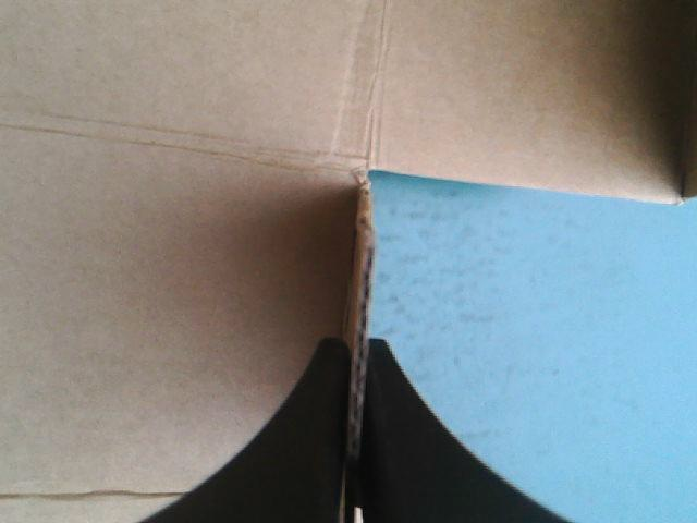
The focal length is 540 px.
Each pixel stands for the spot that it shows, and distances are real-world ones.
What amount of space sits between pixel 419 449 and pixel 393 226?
0.418ft

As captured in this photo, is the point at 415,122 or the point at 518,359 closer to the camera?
the point at 415,122

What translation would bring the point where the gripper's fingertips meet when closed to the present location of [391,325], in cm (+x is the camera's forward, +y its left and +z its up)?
(8.2, -1.6, -0.2)

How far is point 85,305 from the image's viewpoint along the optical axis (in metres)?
0.168

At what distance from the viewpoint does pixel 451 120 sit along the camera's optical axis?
19.3 centimetres

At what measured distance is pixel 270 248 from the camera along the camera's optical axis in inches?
7.28

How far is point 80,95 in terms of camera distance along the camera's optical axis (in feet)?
0.528

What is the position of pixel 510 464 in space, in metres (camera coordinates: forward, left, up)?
(0.232, -0.070, -0.098)

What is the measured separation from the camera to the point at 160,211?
0.564 ft

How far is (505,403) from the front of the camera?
0.745ft

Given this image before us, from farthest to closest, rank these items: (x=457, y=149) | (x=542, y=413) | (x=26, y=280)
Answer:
(x=542, y=413), (x=457, y=149), (x=26, y=280)

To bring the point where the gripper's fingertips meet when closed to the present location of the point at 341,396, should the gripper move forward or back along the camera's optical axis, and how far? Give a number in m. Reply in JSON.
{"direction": "back", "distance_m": 0.028}

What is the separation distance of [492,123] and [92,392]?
6.42 inches

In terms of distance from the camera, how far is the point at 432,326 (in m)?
0.211

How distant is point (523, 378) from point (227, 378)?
0.124m

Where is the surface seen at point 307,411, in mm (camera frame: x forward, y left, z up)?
(87, 6, -28)

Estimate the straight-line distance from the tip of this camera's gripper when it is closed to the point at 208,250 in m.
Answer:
0.078

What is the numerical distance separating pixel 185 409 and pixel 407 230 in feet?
0.328

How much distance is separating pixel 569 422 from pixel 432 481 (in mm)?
199

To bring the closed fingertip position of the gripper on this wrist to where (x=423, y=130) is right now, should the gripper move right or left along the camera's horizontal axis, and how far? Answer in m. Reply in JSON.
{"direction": "right", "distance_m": 0.026}

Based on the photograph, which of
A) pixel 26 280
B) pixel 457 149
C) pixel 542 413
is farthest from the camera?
pixel 542 413

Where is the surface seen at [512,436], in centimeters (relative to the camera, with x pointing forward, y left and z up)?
(23.1, -7.0, -8.5)

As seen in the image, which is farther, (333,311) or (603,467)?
(603,467)

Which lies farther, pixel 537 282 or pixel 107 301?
pixel 537 282

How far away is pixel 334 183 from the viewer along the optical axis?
0.189 metres

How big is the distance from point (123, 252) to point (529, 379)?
0.169 m

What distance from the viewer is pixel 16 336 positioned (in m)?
0.163
